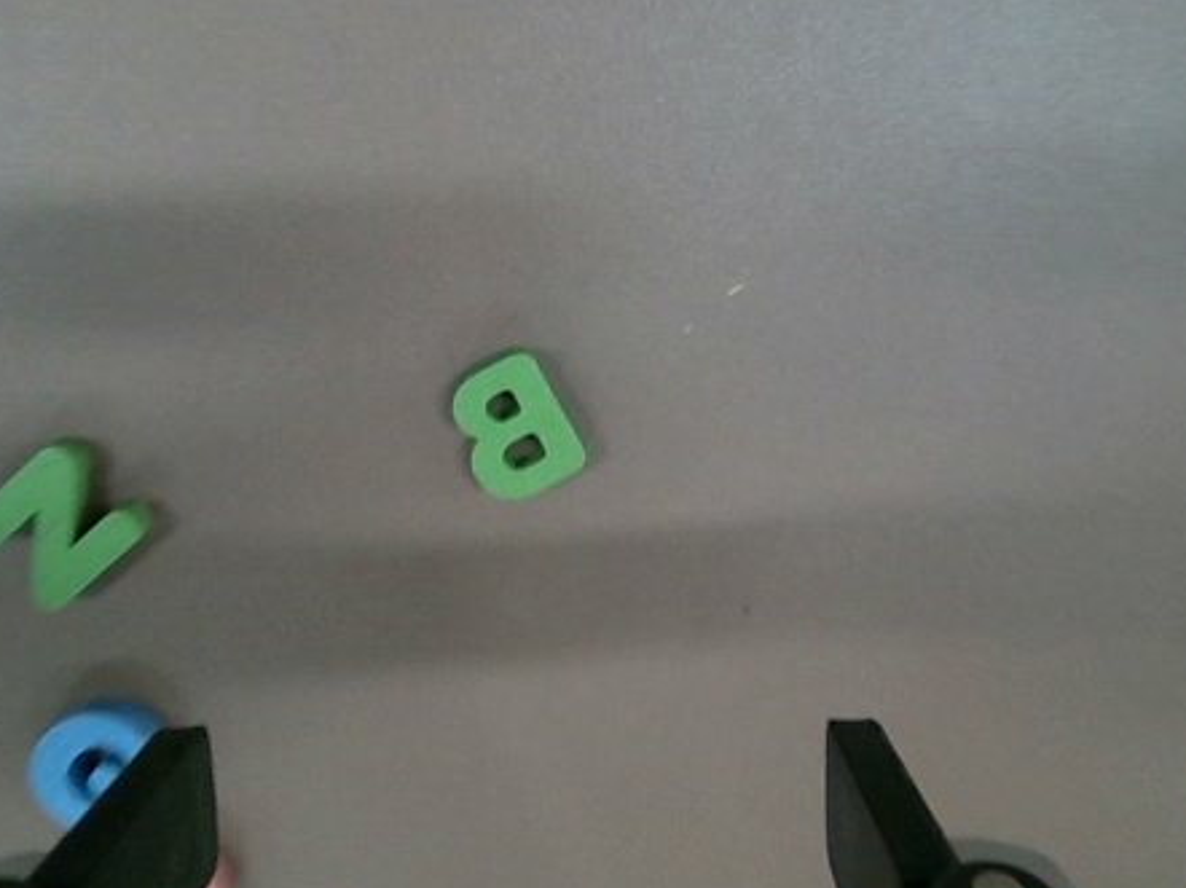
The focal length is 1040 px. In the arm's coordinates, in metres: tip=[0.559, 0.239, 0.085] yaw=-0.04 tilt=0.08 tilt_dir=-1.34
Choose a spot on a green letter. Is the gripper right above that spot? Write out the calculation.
Green letter: pixel (508, 411)
Going straight down, the gripper lands at: (532, 542)
Error right in the image ≈ -0.004 m
Error up in the image ≈ 0.033 m
Image right, in the arm's axes = (cos(yaw), sin(yaw)) = (cos(-0.04), sin(-0.04)) = (0.999, -0.040)
Image up, in the arm's axes = (-sin(yaw), cos(yaw)) = (0.040, 0.999)
Move = error right · image right + error up · image up = -0.004 · (0.999, -0.040) + 0.033 · (0.040, 0.999) = (-0.003, 0.033) m
Target = tip + move = (0.559, 0.239) + (-0.003, 0.033) = (0.556, 0.272) m
Length of the move = √((-0.003)² + 0.033²) = 0.033 m
Lined up (within 0.02 m)? 0.033 ≥ 0.02, so no
